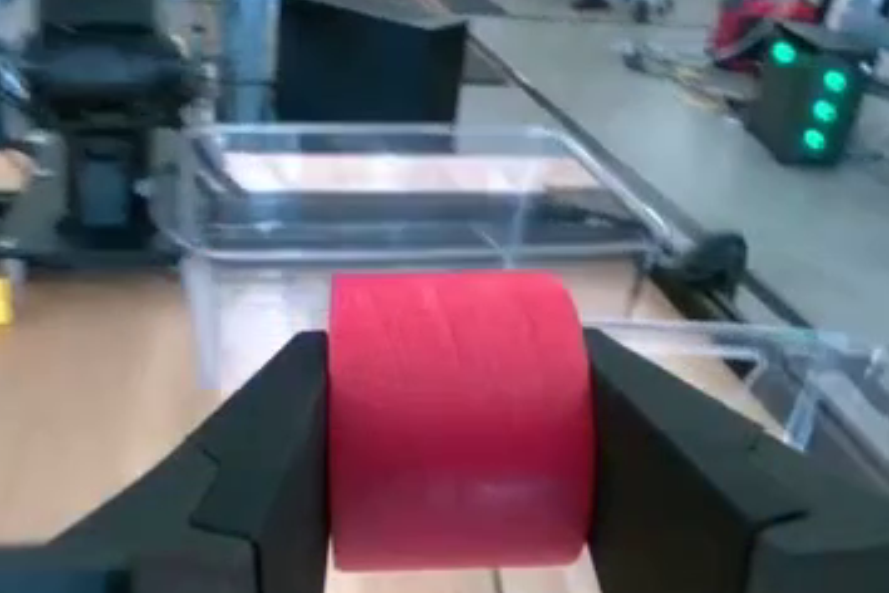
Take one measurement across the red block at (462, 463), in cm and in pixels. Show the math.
Actual span: about 3.5 cm
Edges: (462, 272), (462, 569)
Apparent span = 569 - 272 = 297 px
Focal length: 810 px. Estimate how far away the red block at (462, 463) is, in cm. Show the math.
Distance = focal length * actual span / apparent span = 810 * 3.5 / 297 = 9.5 cm
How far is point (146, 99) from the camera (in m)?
0.472
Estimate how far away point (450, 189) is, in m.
0.534
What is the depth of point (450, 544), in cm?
9.1
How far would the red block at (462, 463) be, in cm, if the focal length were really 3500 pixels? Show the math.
Distance = focal length * actual span / apparent span = 3500 * 3.5 / 297 = 41.2 cm
